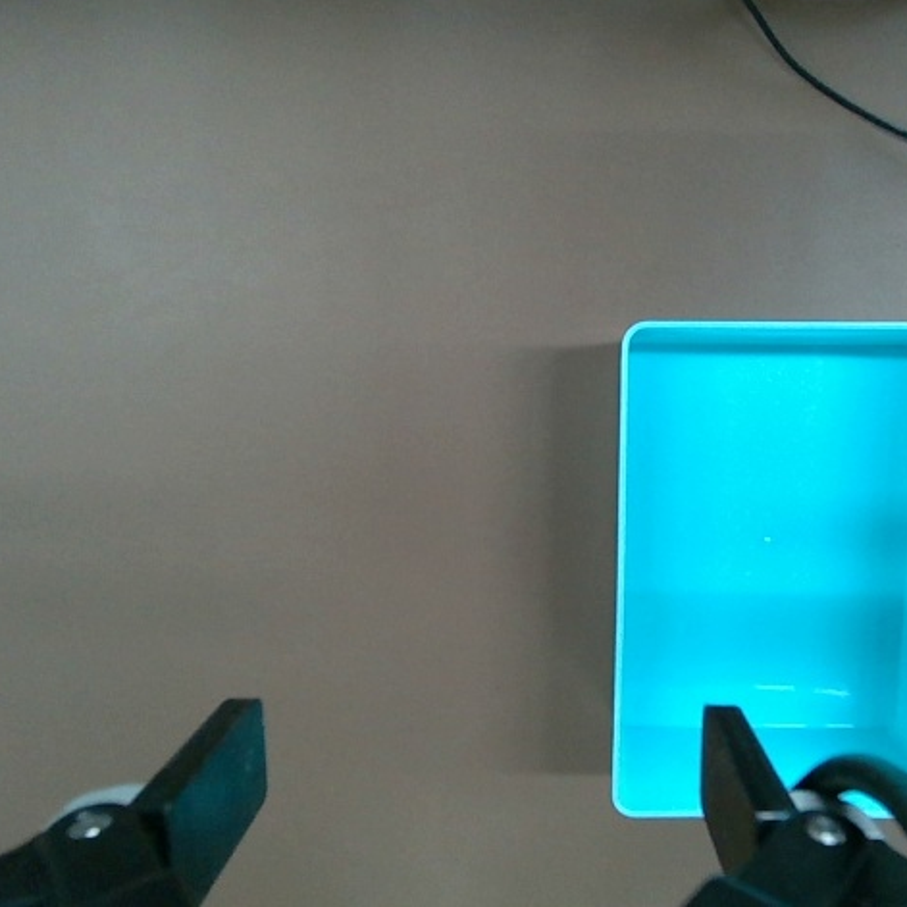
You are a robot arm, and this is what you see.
### Operator check: the blue box at column 763, row 540 left or right of TCP?
right

### Forward distance along the gripper's axis, fingertips to the blue box at column 763, row 540? Report lengths in meters.
0.392

